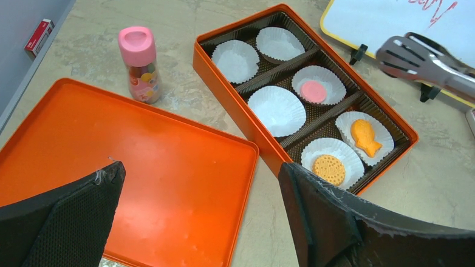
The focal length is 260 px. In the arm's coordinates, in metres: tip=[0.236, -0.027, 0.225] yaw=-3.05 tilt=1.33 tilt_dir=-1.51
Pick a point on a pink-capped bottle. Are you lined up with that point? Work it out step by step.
Pink-capped bottle: at (136, 39)
Going straight down, the gripper lands at: (194, 222)
Gap right in the picture ≈ -0.081 m
Gap up in the picture ≈ 0.184 m
Picture right, in the arm's axes = (cos(yaw), sin(yaw)) = (cos(-3.05), sin(-3.05)) = (-0.996, -0.091)
Picture up, in the arm's axes = (-sin(yaw), cos(yaw)) = (0.091, -0.996)
Move = gap right × picture right + gap up × picture up = -0.081 × (-0.996, -0.091) + 0.184 × (0.091, -0.996) = (0.097, -0.176) m
Goal = tip + move = (0.236, -0.027) + (0.097, -0.176) = (0.333, -0.203) m
Distance to move = √(0.097² + (-0.176)²) = 0.201 m
Lined up (within 0.02 m)? 0.201 ≥ 0.02, so no
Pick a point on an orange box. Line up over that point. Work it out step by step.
Orange box: at (280, 150)
Going straight down, the gripper lands at: (194, 222)
Gap right in the picture ≈ 0.104 m
Gap up in the picture ≈ 0.083 m
Picture right, in the arm's axes = (cos(yaw), sin(yaw)) = (cos(-3.05), sin(-3.05)) = (-0.996, -0.091)
Picture up, in the arm's axes = (-sin(yaw), cos(yaw)) = (0.091, -0.996)
Move = gap right × picture right + gap up × picture up = 0.104 × (-0.996, -0.091) + 0.083 × (0.091, -0.996) = (-0.096, -0.092) m
Goal = tip + move = (0.236, -0.027) + (-0.096, -0.092) = (0.140, -0.119) m
Distance to move = √((-0.096)² + (-0.092)²) = 0.133 m
Lined up before moving (within 0.02 m)? 0.133 ≥ 0.02, so no
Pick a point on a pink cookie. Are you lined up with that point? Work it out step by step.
Pink cookie: at (313, 91)
Going straight down, the gripper lands at: (194, 222)
Gap right in the picture ≈ 0.188 m
Gap up in the picture ≈ 0.211 m
Picture right, in the arm's axes = (cos(yaw), sin(yaw)) = (cos(-3.05), sin(-3.05)) = (-0.996, -0.091)
Picture up, in the arm's axes = (-sin(yaw), cos(yaw)) = (0.091, -0.996)
Move = gap right × picture right + gap up × picture up = 0.188 × (-0.996, -0.091) + 0.211 × (0.091, -0.996) = (-0.168, -0.227) m
Goal = tip + move = (0.236, -0.027) + (-0.168, -0.227) = (0.068, -0.254) m
Distance to move = √((-0.168)² + (-0.227)²) = 0.282 m
Lined up (within 0.02 m)? 0.282 ≥ 0.02, so no
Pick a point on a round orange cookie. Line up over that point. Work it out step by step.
Round orange cookie: at (327, 167)
Going straight down, the gripper lands at: (194, 222)
Gap right in the picture ≈ 0.190 m
Gap up in the picture ≈ 0.079 m
Picture right, in the arm's axes = (cos(yaw), sin(yaw)) = (cos(-3.05), sin(-3.05)) = (-0.996, -0.091)
Picture up, in the arm's axes = (-sin(yaw), cos(yaw)) = (0.091, -0.996)
Move = gap right × picture right + gap up × picture up = 0.190 × (-0.996, -0.091) + 0.079 × (0.091, -0.996) = (-0.182, -0.096) m
Goal = tip + move = (0.236, -0.027) + (-0.182, -0.096) = (0.054, -0.123) m
Distance to move = √((-0.182)² + (-0.096)²) = 0.206 m
Lined up before moving (within 0.02 m)? 0.206 ≥ 0.02, so no
